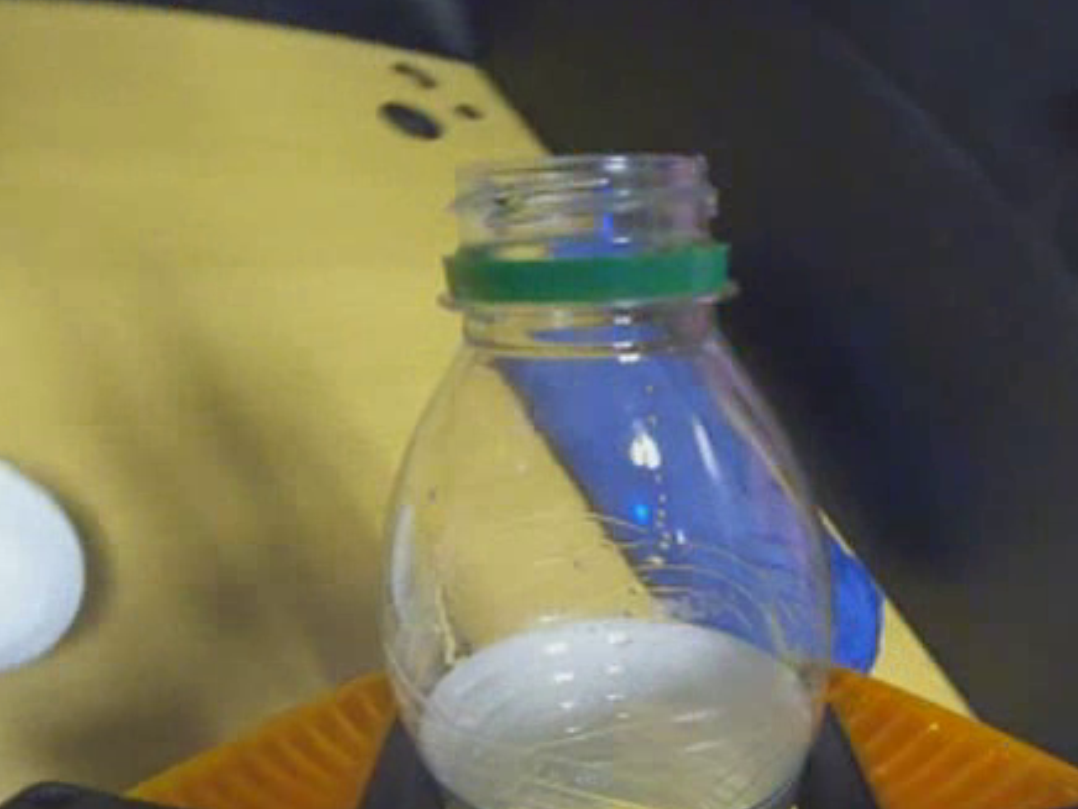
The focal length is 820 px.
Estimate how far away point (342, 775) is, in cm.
10.1
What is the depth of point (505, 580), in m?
0.093
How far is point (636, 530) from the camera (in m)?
0.091
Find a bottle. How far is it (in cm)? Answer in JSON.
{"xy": [609, 565], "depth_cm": 9.1}
